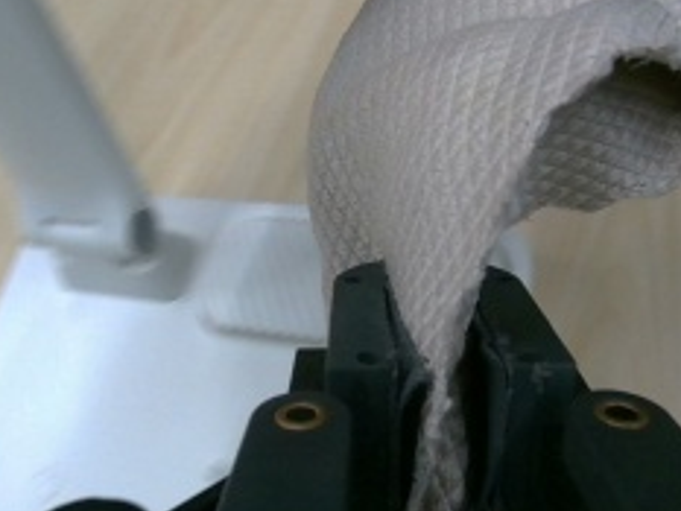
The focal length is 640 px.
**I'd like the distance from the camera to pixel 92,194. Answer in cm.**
17.1

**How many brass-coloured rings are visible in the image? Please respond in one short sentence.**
Two brass-coloured rings are visible.

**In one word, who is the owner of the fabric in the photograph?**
Unknown

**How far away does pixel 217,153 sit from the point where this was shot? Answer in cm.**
24.6

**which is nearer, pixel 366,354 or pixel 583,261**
pixel 366,354

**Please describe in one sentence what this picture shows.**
A black gripper holds a light grey textured cloth above a wooden surface, with a blurred white object that has an upright arm in the background.

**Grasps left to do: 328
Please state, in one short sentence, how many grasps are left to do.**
There are 328 grasps left to do.

